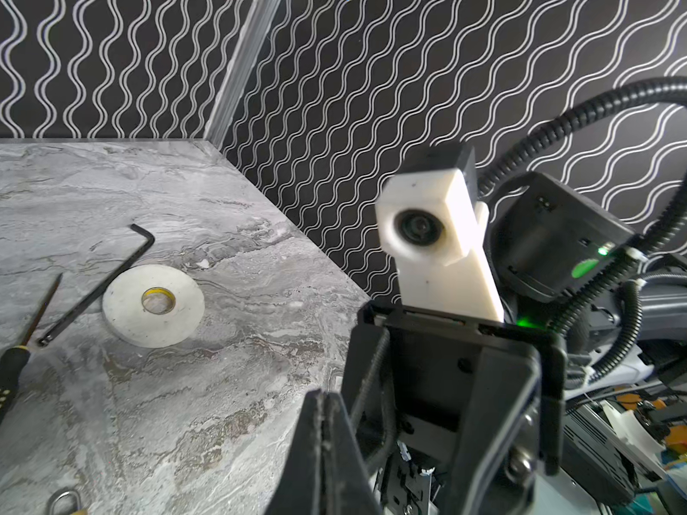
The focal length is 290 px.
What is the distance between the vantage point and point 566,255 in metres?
0.179

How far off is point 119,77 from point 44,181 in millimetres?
237

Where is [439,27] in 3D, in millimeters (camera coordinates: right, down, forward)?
(173, -393, 516)

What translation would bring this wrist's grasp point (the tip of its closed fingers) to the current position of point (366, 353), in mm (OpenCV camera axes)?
(18, -2, 48)

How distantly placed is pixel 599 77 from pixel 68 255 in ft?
2.650

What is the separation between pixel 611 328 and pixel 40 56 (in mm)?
751

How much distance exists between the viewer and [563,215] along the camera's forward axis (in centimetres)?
17.3

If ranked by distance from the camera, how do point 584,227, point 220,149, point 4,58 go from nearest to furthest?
point 584,227
point 4,58
point 220,149

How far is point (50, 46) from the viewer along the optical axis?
391 millimetres

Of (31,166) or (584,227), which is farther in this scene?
(31,166)

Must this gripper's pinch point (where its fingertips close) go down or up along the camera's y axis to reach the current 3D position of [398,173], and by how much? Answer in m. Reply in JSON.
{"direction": "up", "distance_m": 0.079}

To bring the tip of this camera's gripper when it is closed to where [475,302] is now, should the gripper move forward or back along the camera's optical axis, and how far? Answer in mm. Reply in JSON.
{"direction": "forward", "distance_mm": 48}

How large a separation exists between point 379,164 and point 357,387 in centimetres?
57.6

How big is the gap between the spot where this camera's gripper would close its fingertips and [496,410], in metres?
0.063

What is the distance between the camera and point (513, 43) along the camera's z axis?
19.13 inches

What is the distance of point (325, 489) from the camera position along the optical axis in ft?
0.213

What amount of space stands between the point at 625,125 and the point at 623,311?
16.30 inches

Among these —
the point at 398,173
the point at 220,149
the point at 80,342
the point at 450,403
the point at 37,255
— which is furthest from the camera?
the point at 220,149

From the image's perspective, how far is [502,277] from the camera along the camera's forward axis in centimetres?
19.6

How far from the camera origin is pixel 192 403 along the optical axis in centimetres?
33.6

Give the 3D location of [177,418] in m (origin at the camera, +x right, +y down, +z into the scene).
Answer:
(-0.185, 0.166, 0.318)

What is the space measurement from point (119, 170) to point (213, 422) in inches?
17.22

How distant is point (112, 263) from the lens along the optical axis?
0.377 metres

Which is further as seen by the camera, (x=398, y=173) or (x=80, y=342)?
(x=80, y=342)

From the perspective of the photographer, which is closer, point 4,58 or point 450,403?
point 450,403

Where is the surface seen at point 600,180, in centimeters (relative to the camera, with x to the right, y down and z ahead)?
(43.4, -12.4, 51.1)

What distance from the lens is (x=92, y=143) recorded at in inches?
19.27
